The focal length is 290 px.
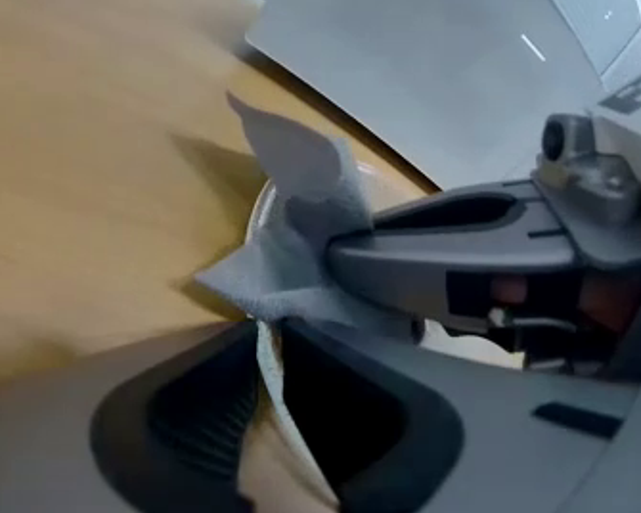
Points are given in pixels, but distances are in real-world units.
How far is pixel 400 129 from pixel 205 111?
8.96 inches

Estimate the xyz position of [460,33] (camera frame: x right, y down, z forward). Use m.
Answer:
(0.152, -0.210, 0.227)

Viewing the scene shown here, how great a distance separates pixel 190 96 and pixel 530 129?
37.6 centimetres

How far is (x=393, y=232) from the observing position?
137mm

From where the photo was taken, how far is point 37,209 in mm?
80

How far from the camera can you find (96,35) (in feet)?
0.443

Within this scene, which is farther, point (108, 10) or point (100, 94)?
point (108, 10)

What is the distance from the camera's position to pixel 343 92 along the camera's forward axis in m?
0.282

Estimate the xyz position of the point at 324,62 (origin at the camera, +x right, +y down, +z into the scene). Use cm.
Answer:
(1.1, -19.9, 25.6)

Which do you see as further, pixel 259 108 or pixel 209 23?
pixel 209 23

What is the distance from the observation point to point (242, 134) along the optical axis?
0.628 ft

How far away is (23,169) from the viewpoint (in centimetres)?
7.9

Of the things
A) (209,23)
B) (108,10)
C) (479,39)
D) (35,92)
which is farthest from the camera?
(209,23)

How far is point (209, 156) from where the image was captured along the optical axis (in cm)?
16.0

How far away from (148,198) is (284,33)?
0.233 metres

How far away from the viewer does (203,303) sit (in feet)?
0.417

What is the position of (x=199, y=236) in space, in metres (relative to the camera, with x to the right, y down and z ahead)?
(-0.057, -0.008, 0.131)

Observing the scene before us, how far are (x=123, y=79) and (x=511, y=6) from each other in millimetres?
360

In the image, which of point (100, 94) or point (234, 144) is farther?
point (234, 144)

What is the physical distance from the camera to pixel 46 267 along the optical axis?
3.04 inches

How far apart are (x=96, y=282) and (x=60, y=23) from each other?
0.699ft

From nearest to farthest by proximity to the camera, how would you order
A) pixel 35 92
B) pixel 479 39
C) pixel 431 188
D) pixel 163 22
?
pixel 35 92 < pixel 163 22 < pixel 479 39 < pixel 431 188

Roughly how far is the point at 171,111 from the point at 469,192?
0.187 meters
